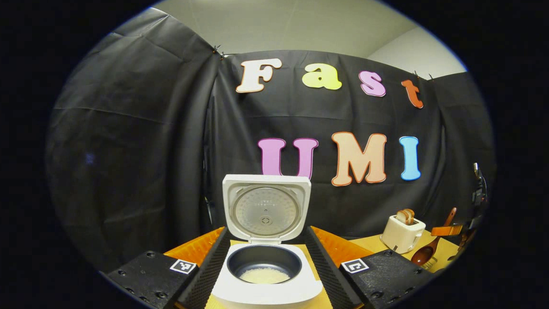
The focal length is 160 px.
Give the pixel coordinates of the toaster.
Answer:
(401,232)

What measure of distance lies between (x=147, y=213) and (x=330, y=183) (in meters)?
0.842

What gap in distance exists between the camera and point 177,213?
1.871 feet

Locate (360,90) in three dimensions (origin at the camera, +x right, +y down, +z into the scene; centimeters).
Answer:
(52.0, -44.4, 73.7)

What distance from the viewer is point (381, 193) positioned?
2.185 feet

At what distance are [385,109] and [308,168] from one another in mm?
637

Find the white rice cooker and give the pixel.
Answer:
[266,293]

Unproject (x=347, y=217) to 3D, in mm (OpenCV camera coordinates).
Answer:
(398, 378, 689)

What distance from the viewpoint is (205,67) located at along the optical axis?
0.758m

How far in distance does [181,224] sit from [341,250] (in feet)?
2.522

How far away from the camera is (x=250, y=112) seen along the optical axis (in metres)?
0.860

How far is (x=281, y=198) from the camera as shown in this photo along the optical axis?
408 millimetres

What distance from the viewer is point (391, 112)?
69.4 cm

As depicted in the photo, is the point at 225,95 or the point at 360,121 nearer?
the point at 360,121

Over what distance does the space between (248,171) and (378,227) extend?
854 millimetres

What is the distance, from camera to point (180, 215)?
58.3 centimetres

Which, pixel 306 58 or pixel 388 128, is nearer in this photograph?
pixel 388 128

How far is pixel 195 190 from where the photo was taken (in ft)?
2.231

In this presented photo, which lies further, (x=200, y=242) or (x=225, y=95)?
(x=225, y=95)
